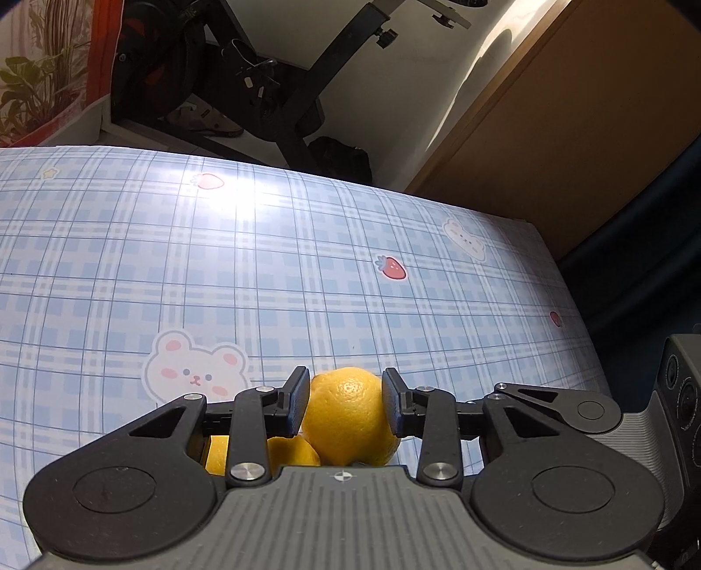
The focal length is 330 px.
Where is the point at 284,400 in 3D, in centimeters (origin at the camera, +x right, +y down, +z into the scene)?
(-2.0, 3.3, 9.8)

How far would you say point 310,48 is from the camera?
81.0cm

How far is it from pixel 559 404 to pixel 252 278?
21.2cm

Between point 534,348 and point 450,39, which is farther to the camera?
point 450,39

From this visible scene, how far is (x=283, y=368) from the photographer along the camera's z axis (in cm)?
19.7

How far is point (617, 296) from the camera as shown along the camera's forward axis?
430mm

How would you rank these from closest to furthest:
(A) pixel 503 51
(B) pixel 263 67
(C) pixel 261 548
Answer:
(C) pixel 261 548
(A) pixel 503 51
(B) pixel 263 67

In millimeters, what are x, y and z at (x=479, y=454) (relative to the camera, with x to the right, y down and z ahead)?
(103, 125, 221)

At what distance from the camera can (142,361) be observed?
16.0 centimetres

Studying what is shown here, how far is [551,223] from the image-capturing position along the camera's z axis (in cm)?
48.0

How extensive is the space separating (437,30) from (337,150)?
52.0 centimetres

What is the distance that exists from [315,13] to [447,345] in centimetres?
100.1

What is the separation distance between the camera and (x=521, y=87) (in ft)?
1.067

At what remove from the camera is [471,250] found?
35.3 cm

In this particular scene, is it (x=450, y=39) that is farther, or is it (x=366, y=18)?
(x=450, y=39)

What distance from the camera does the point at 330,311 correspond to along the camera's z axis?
23.3 cm

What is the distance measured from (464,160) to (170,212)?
40.4 centimetres

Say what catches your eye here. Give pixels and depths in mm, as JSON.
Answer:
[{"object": "checked tablecloth", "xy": [307, 272], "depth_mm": 243}, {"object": "large lemon", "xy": [351, 417], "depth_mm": 129}]
